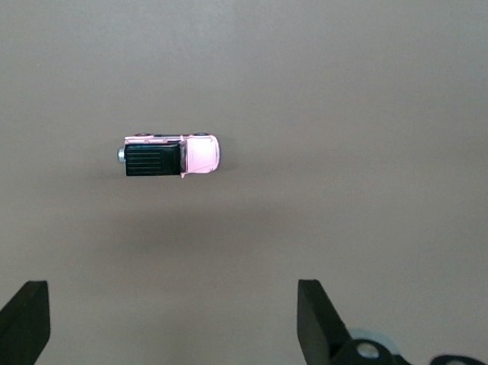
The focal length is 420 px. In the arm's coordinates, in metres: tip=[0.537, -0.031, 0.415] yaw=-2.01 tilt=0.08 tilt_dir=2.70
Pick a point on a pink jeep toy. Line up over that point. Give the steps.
Pink jeep toy: at (170, 156)
Going straight down, the gripper lands at: (193, 121)
Gap right in the picture ≈ -0.030 m
Gap up in the picture ≈ -0.036 m
Picture right, in the arm's axes = (cos(yaw), sin(yaw)) = (cos(-2.01), sin(-2.01)) = (-0.425, -0.905)
Picture up, in the arm's axes = (-sin(yaw), cos(yaw)) = (0.905, -0.425)
Move = gap right · picture right + gap up · picture up = -0.030 · (-0.425, -0.905) + (-0.036) · (0.905, -0.425) = (-0.020, 0.042) m
Target = tip + move = (0.537, -0.031) + (-0.020, 0.042) = (0.517, 0.011) m
Distance to move = √((-0.020)² + 0.042²) = 0.047 m
Lined up to begin with (within 0.02 m)? 0.047 ≥ 0.02, so no
